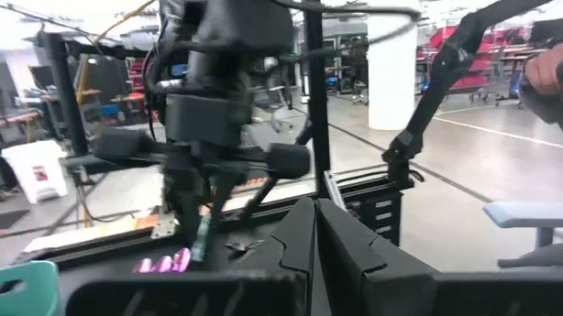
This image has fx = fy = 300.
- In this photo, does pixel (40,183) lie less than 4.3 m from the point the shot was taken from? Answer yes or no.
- yes
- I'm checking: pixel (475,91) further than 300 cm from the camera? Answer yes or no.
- yes
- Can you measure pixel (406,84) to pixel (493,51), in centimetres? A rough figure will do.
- roughly 226 cm
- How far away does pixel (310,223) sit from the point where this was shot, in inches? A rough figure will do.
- roughly 3 in
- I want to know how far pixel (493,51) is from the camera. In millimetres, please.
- roughly 4966 mm
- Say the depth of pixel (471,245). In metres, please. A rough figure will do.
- roughly 1.89 m
